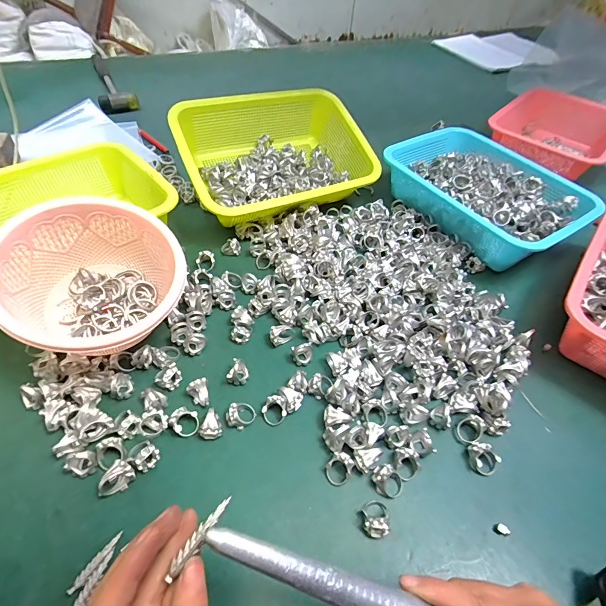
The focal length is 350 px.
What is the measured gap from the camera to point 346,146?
556 millimetres

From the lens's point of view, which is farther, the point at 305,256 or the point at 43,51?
the point at 43,51

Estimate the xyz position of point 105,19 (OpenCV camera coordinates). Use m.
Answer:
(-0.747, -1.071, 1.340)

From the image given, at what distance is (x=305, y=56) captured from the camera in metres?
1.05

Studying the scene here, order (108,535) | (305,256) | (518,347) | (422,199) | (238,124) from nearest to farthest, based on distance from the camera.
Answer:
1. (108,535)
2. (518,347)
3. (305,256)
4. (422,199)
5. (238,124)

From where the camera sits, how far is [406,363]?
1.196 ft

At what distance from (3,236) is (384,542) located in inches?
15.40

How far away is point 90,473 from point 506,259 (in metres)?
0.50

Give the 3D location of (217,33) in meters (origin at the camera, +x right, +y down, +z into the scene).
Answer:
(-0.378, -1.193, 1.570)

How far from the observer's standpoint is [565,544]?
28.3 cm

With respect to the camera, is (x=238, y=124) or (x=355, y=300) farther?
(x=238, y=124)

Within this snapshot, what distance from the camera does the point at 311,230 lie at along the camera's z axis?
485 mm

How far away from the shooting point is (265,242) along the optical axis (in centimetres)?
47.9

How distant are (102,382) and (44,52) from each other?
1626 mm

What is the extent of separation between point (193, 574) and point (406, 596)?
0.11 metres

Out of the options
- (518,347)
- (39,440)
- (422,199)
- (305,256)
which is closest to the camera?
(39,440)

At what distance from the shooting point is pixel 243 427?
32.7 cm

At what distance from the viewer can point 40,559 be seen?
0.850 feet

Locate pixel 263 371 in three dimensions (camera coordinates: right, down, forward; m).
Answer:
(-0.041, 0.071, 0.367)

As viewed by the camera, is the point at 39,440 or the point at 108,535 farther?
the point at 39,440

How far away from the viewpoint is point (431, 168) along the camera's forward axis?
0.53 m

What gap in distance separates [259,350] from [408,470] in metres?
0.18

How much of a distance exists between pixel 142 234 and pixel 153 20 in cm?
185.6
